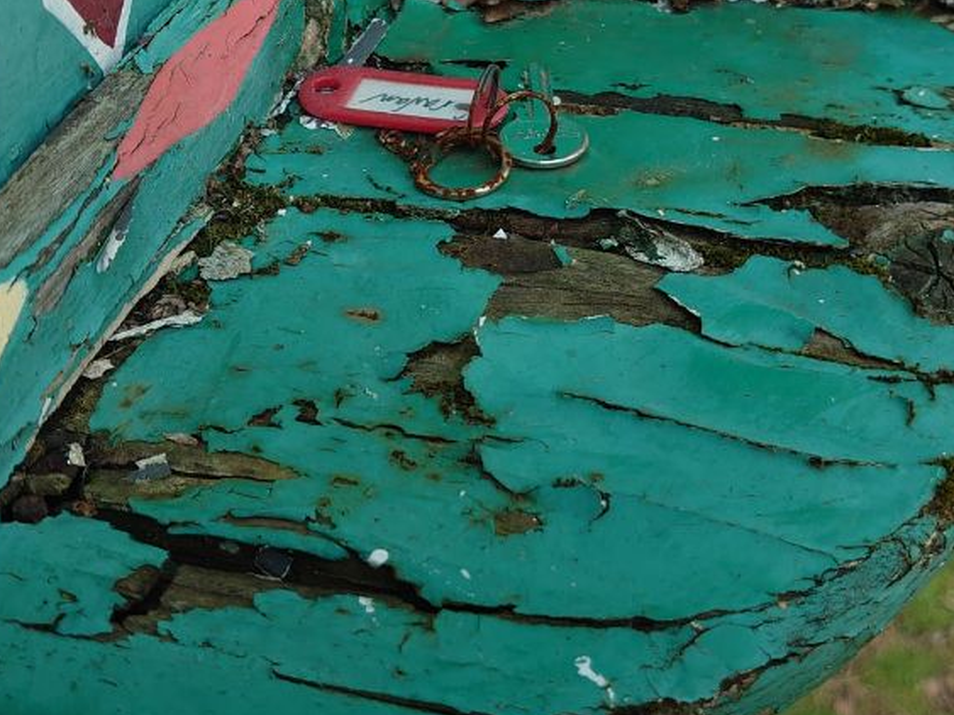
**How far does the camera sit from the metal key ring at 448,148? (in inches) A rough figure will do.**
17 inches.

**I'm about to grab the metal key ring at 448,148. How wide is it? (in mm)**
25 millimeters.

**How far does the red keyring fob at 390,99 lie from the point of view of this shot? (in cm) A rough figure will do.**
45 centimeters.

